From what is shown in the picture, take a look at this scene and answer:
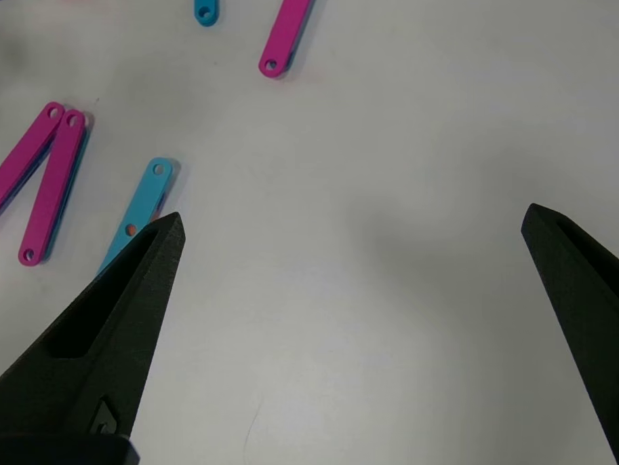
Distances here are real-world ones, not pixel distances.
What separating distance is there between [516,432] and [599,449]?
49 mm

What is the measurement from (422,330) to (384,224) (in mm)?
77

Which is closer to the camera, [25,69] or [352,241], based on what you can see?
[352,241]

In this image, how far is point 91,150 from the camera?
0.37 metres

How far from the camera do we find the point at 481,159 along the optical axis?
30.8 cm

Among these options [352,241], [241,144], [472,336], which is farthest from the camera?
[241,144]

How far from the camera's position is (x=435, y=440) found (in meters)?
0.28

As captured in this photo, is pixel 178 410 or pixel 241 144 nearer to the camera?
pixel 178 410

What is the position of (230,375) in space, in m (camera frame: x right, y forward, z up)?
(-0.056, 0.312, -0.102)

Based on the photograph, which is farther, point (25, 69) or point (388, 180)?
point (25, 69)

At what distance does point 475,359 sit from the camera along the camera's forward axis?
0.934 ft

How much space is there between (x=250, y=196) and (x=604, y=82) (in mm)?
263

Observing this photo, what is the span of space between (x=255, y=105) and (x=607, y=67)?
0.836 ft

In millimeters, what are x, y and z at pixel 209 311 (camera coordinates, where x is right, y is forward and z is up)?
(-73, 323, -58)

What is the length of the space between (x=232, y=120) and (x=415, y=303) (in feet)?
0.64

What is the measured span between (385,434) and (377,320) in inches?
2.92

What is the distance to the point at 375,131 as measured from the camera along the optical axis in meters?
0.33

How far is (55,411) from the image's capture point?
70 millimetres

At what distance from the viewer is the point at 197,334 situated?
0.32m

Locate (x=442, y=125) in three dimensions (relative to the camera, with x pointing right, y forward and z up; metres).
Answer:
(0.096, 0.317, 0.077)

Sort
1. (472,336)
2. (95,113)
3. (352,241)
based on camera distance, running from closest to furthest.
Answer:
(472,336) < (352,241) < (95,113)

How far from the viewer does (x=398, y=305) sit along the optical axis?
0.984ft

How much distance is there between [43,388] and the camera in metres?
0.07
